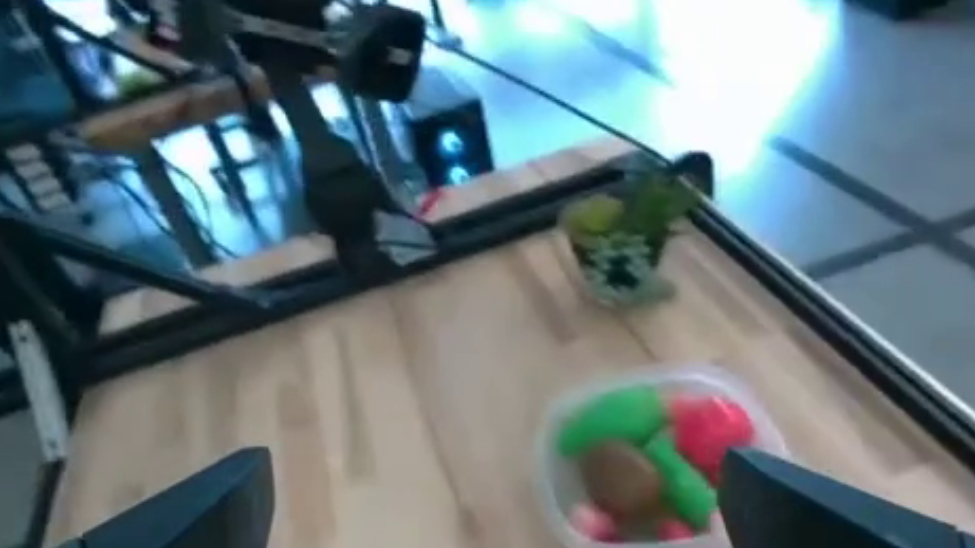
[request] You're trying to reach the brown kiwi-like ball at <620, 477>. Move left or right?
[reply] right
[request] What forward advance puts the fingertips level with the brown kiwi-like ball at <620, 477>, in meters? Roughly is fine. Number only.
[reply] 0.33
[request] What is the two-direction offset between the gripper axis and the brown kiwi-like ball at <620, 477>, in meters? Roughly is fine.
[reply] right 0.11 / down 0.19
